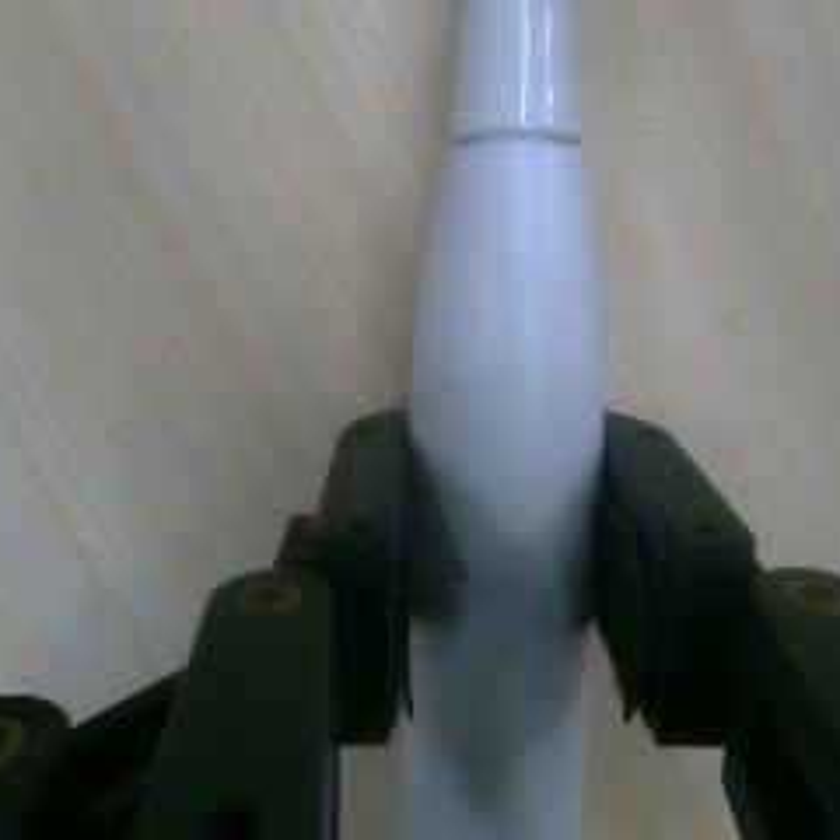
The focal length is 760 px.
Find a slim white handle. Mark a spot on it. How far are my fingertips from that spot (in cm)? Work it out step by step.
Where the fingertips would meet: pixel (485, 463), depth ≈ 11.2 cm
Slim white handle: pixel (509, 351), depth ≈ 7.9 cm
Ahead = object depth − fingertip depth = 7.9 − 11.2 = -3.3 cm
Right of the fingertips ≈ 0.0 cm
Down from the fingertips ≈ -1.4 cm
Distance = √(ahead² + right² + down²) = √((-3.3)² + 0.0² + (-1.4)²) = 3.6 cm
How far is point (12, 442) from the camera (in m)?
0.11
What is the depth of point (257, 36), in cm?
10.3
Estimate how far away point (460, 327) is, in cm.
8.1
